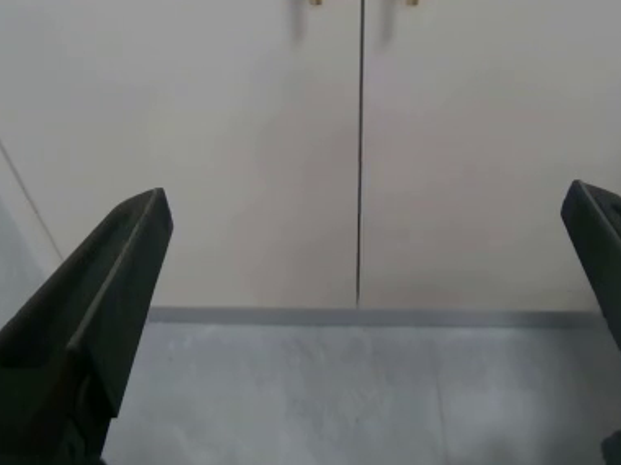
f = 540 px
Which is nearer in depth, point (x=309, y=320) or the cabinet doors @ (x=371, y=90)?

The cabinet doors @ (x=371, y=90).

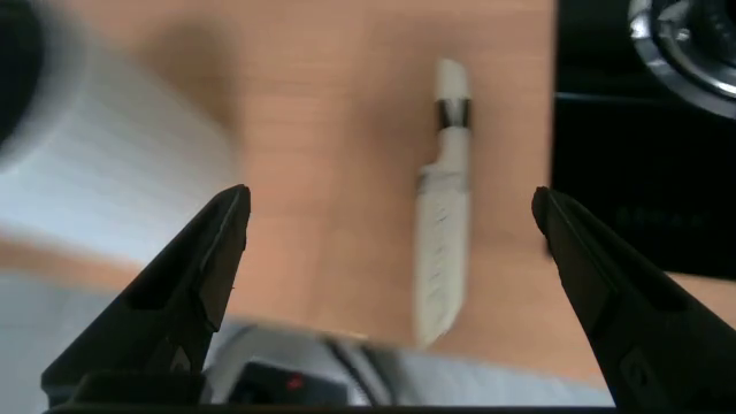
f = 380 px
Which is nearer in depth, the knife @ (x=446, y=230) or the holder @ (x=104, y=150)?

The holder.

